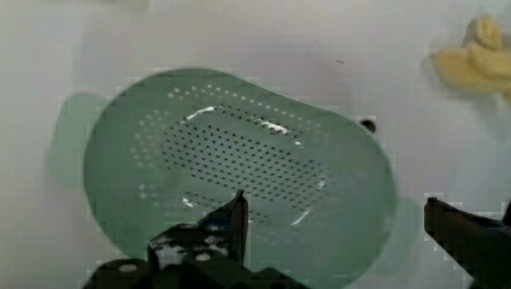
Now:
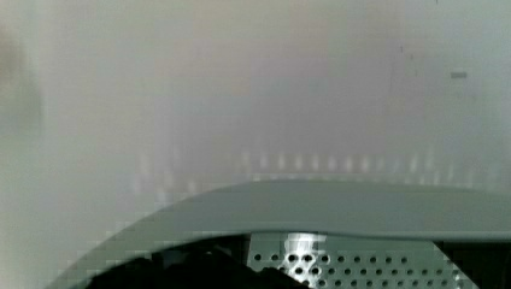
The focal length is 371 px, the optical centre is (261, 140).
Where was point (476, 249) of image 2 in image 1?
on the gripper
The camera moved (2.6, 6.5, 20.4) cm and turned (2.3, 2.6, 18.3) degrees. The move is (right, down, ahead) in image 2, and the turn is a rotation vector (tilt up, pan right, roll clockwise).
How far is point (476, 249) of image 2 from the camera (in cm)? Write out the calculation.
In image 1: it moves with the camera, so can't triangulate
Depth ≈ 13.4 cm
